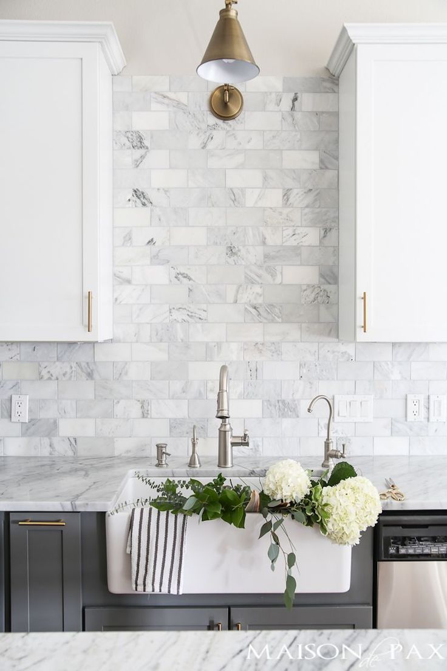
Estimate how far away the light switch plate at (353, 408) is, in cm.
236.7
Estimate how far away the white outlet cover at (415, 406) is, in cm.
236.7
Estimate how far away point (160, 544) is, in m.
1.633
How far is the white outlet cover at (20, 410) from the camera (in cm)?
234.4
